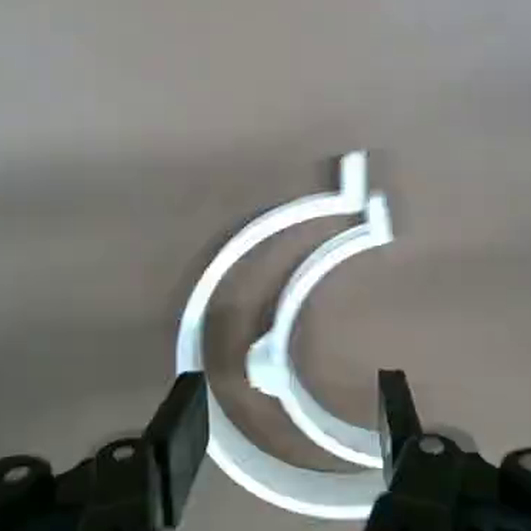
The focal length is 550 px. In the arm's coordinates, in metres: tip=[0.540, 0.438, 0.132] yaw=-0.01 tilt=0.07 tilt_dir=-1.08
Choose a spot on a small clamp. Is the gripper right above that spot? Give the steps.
Small clamp: pixel (311, 267)
Going straight down, the gripper lands at: (301, 270)
Gap right in the image ≈ 0.005 m
Gap up in the image ≈ 0.001 m
Image right, in the arm's axes = (cos(yaw), sin(yaw)) = (cos(-0.01), sin(-0.01)) = (1.000, -0.010)
Image up, in the arm's axes = (-sin(yaw), cos(yaw)) = (0.010, 1.000)
Move = gap right · image right + gap up · image up = 0.005 · (1.000, -0.010) + 0.001 · (0.010, 1.000) = (0.005, 0.001) m
New position = tip + move = (0.540, 0.438) + (0.005, 0.001) = (0.545, 0.439) m
Distance to move = √(0.005² + 0.001²) = 0.005 m
Lined up (within 0.02 m)? 0.005 < 0.02, so yes
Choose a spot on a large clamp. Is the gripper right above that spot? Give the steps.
Large clamp: pixel (201, 293)
Going straight down, the gripper lands at: (301, 270)
Gap right in the image ≈ -0.048 m
Gap up in the image ≈ -0.009 m
Image right, in the arm's axes = (cos(yaw), sin(yaw)) = (cos(-0.01), sin(-0.01)) = (1.000, -0.010)
Image up, in the arm's axes = (-sin(yaw), cos(yaw)) = (0.010, 1.000)
Move = gap right · image right + gap up · image up = -0.048 · (1.000, -0.010) + (-0.009) · (0.010, 1.000) = (-0.048, -0.009) m
New position = tip + move = (0.540, 0.438) + (-0.048, -0.009) = (0.492, 0.429) m
Distance to move = √((-0.048)² + (-0.009)²) = 0.049 m
Lined up (within 0.02 m)? 0.049 ≥ 0.02, so no
